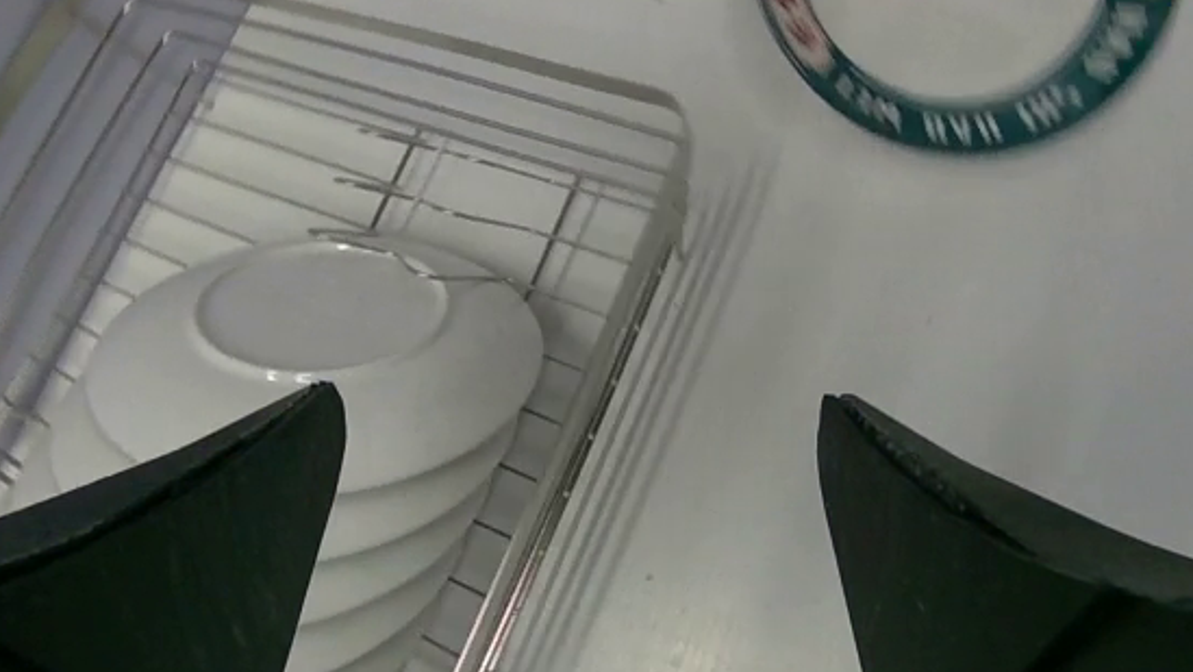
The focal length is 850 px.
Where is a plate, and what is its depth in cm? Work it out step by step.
Pixel: (429, 344)
Opposite edges: (87, 373), (541, 358)
Size in the image = √((541 - 87)² + (373 - 358)²) = 454 px
Real size ≈ 19.4 cm
Depth = focal length × real size / size in the image = 850 × 19.4 / 454 = 36.3 cm
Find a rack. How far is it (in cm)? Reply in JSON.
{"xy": [177, 118], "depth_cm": 57.4}
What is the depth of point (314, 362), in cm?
35.5
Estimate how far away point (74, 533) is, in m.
0.083
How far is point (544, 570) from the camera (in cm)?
42.9
